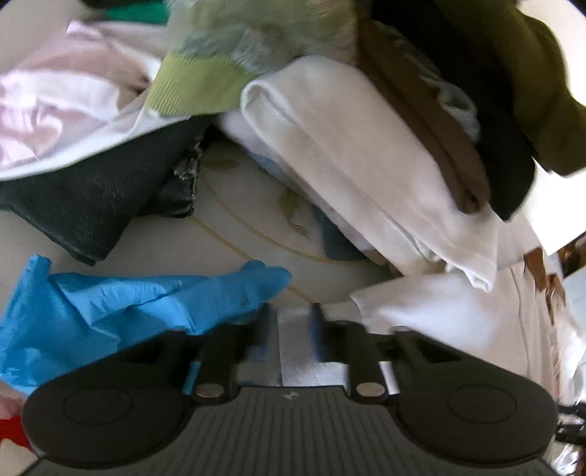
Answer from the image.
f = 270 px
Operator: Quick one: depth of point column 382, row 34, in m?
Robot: around 0.160 m
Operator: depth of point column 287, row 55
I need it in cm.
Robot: around 15.4 cm
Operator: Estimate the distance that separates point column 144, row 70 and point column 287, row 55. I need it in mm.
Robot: around 99 mm
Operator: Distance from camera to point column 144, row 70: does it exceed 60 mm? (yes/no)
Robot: yes
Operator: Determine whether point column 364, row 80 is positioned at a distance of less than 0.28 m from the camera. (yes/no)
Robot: yes
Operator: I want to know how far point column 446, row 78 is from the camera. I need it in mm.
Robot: around 156 mm
